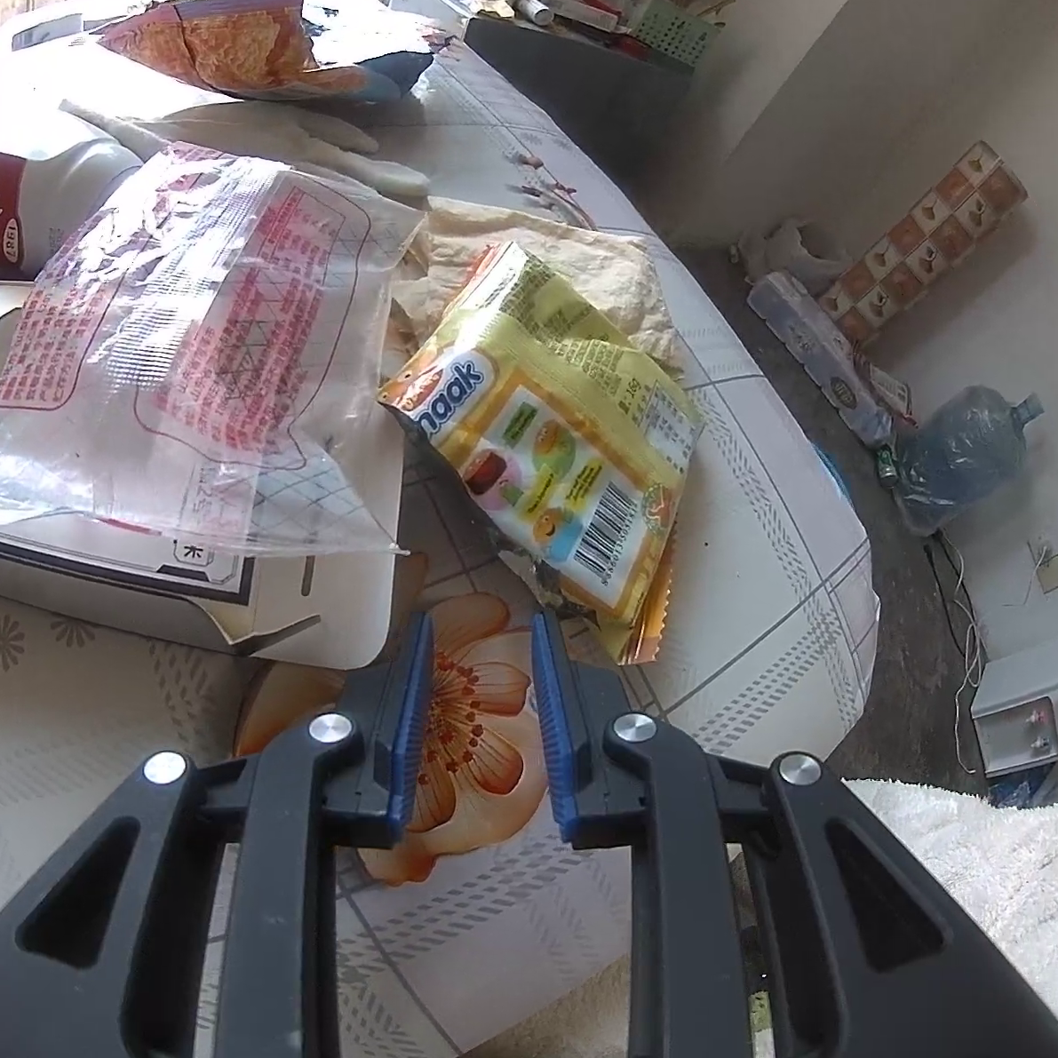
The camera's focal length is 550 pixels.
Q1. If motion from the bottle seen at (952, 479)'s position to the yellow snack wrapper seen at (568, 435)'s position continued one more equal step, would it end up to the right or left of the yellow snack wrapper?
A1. Left

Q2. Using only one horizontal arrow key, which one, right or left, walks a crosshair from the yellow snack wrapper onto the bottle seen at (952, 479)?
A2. Right

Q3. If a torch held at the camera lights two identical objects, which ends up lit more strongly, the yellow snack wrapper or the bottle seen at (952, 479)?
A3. The yellow snack wrapper

